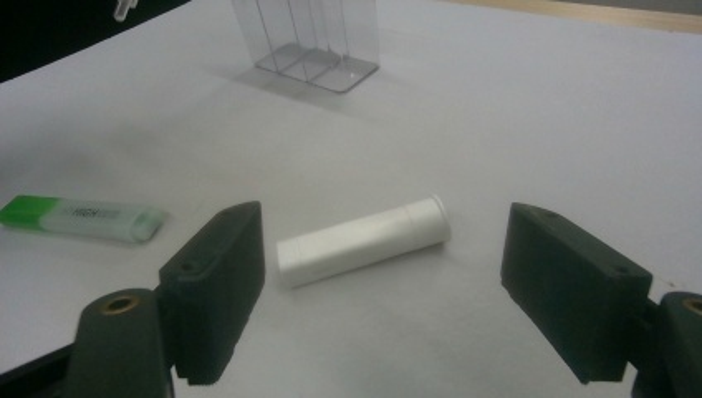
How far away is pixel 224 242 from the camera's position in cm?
7.7

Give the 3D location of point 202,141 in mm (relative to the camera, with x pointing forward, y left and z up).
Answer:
(296, 122, 47)

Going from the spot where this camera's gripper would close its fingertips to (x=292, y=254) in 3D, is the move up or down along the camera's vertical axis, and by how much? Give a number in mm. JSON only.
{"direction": "down", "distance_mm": 22}

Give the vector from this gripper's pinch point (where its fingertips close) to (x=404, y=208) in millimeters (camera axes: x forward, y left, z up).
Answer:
(78, -20, 2)

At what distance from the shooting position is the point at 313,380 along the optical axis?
160 mm

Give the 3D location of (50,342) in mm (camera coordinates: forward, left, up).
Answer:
(189, 159, -76)

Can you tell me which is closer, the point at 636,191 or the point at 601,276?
the point at 601,276

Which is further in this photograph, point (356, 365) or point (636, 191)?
point (636, 191)

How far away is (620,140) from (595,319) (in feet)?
0.739

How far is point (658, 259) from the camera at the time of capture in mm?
178

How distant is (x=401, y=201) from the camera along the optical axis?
0.225 metres

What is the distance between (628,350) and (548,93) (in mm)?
264

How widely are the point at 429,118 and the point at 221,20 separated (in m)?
0.356

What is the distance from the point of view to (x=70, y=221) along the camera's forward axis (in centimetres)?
23.1

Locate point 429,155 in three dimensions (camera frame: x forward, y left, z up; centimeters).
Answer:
(25.0, -5.5, 3.1)

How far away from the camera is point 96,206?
238 mm

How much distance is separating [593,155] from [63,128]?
0.444m

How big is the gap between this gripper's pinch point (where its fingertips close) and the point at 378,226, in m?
0.074

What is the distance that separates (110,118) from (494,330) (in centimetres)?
37.1

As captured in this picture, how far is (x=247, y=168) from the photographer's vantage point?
0.266 m

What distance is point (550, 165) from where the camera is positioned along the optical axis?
23.0 cm

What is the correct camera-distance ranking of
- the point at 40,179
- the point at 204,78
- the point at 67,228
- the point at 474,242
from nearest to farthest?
1. the point at 474,242
2. the point at 67,228
3. the point at 40,179
4. the point at 204,78

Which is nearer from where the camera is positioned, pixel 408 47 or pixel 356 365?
pixel 356 365

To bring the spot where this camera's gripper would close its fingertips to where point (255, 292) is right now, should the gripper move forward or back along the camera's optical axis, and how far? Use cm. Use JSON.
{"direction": "back", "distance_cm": 2.0}

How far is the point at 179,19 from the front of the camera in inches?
19.76

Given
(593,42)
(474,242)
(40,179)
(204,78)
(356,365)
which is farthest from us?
(204,78)

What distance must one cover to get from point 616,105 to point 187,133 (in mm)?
338
